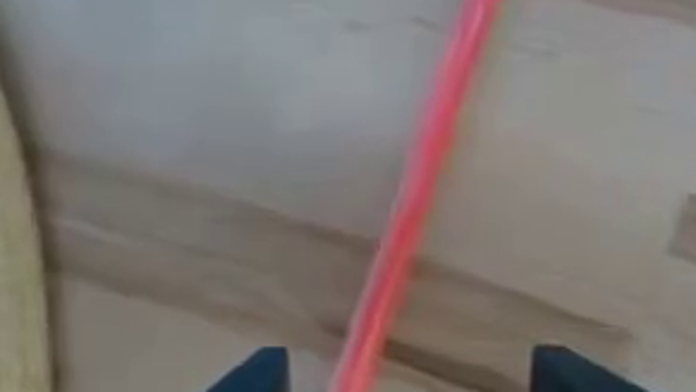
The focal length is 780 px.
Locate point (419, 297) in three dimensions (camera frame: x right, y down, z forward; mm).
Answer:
(14, 20, 155)

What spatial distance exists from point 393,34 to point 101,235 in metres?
0.07

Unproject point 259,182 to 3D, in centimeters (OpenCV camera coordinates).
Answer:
(-1.8, -0.2, 15.7)

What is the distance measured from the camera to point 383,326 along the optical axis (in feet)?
0.51

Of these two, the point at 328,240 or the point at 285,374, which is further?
the point at 328,240

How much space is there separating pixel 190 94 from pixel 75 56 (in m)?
0.03

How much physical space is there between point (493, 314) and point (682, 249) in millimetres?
38

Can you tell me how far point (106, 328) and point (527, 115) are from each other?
0.10 m

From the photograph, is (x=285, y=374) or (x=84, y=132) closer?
(x=285, y=374)

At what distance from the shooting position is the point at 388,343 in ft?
0.51

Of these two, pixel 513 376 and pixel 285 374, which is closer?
pixel 285 374

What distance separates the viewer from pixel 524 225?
0.15 metres

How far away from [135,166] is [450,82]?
65 millimetres

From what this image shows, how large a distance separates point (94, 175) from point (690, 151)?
0.384ft

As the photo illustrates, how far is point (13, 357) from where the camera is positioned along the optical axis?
0.16 metres

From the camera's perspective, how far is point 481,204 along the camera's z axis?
0.15m

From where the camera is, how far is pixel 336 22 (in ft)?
0.50

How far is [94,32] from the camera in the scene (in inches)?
6.22

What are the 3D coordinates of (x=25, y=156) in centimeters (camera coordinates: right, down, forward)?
(-6.6, -0.8, 16.1)

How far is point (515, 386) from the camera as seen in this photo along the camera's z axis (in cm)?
15.5

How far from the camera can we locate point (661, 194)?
0.15 metres
